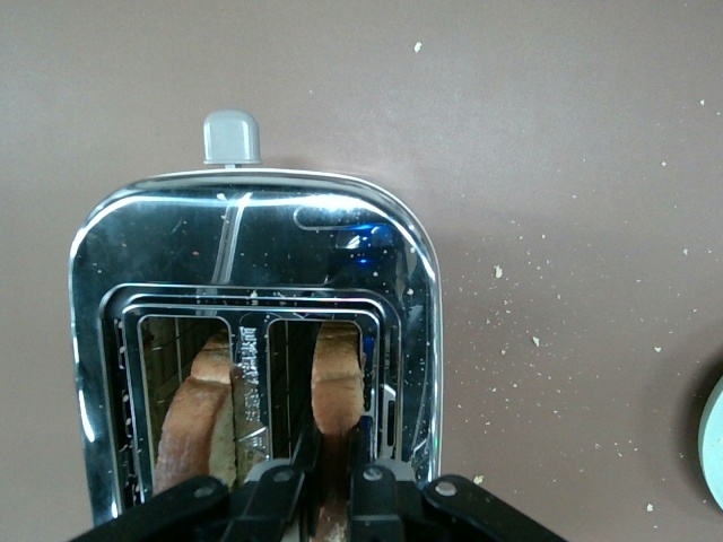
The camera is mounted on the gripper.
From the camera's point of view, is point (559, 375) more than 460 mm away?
no
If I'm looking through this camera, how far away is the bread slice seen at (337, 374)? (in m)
0.159 m
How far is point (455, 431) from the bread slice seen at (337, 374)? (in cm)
24.8 cm
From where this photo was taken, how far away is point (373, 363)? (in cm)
17.0 cm
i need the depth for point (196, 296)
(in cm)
16.5 cm
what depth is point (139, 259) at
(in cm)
16.2 cm
